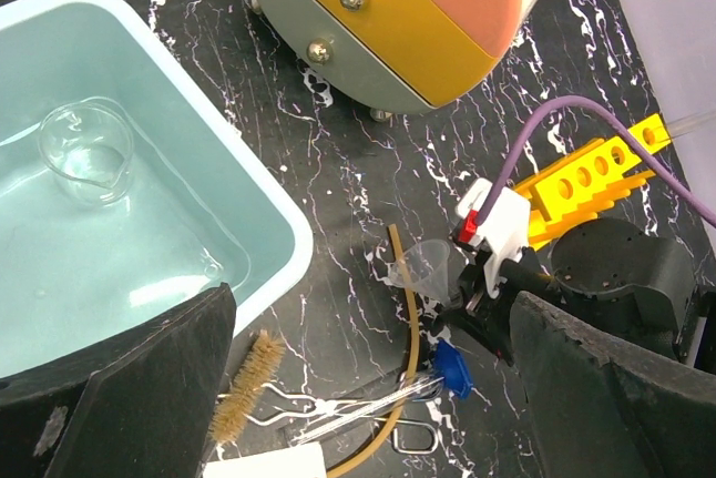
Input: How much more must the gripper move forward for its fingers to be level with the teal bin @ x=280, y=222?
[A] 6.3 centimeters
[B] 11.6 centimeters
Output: B
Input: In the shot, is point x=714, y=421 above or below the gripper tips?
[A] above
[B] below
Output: B
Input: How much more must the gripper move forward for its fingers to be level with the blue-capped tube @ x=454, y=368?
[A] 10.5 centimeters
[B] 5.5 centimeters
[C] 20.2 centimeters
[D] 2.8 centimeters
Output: A
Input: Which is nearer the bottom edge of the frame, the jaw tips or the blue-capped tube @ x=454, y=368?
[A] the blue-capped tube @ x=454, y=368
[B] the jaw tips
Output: A
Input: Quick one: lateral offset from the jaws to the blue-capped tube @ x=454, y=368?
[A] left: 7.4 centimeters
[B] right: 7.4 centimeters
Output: B
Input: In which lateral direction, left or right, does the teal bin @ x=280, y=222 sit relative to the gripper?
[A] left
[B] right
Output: A
